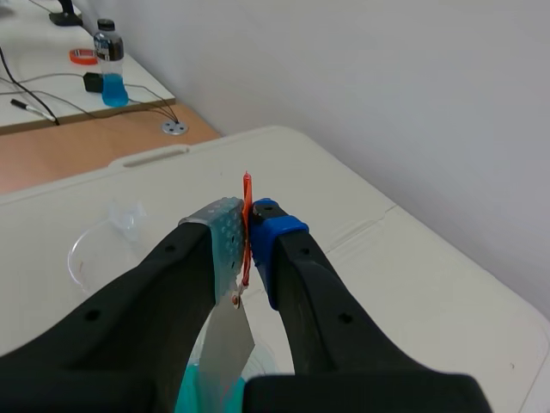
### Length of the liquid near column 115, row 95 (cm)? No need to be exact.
9 cm.

